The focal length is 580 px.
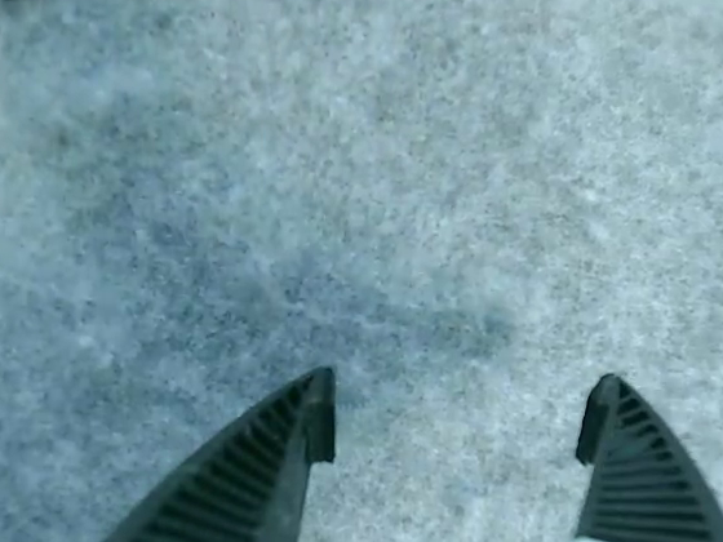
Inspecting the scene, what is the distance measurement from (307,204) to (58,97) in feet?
0.242

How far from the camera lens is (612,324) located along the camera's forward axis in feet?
0.526

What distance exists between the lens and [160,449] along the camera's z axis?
0.482 ft

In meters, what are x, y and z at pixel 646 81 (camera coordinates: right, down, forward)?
(0.084, -0.056, 0.174)

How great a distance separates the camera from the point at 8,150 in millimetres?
157

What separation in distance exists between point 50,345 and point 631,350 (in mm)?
152

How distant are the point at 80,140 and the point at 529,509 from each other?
6.02 inches

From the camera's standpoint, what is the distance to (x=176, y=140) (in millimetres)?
160

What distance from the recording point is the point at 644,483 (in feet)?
0.299

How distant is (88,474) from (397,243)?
9.7 cm

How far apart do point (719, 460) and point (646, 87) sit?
0.107 m

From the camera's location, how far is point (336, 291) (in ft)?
0.513

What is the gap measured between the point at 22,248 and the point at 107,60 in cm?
5.6

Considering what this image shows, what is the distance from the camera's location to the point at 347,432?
0.151 m

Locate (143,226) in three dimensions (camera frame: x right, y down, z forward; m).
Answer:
(-0.058, -0.012, 0.156)

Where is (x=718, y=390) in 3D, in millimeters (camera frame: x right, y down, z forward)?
(97, 32, 159)

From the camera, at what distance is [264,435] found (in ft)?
0.339

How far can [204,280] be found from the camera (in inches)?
6.08
